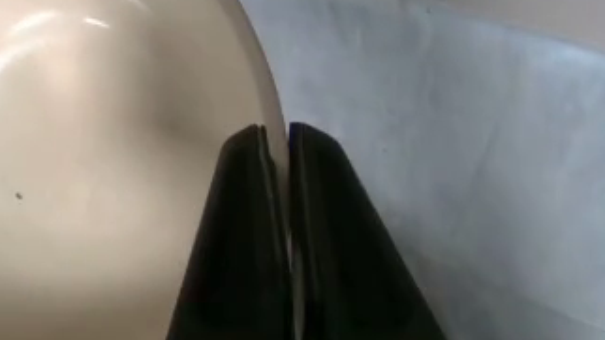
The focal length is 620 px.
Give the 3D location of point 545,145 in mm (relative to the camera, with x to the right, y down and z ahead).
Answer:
(250, -26, 671)

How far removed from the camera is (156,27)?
146 mm

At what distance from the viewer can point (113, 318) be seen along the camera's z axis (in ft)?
0.54

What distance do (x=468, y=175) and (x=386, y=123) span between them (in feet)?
0.34

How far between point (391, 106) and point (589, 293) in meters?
0.28

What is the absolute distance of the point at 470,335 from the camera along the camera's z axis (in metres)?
0.69

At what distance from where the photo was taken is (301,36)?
722mm

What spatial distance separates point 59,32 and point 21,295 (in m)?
0.07

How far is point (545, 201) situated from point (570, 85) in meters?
0.12

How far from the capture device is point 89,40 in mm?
154

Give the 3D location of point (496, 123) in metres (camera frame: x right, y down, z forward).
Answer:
(0.204, -0.050, 0.681)

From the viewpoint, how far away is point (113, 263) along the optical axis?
16.6cm

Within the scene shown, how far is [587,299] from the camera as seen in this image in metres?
0.67

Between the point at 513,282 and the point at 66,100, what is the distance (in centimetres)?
61.0

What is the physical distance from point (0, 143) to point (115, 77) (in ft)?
0.14

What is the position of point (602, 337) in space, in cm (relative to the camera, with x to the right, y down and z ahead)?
(30.2, 17.0, 66.4)

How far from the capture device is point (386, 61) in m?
0.70

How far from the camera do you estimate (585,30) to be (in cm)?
59.3
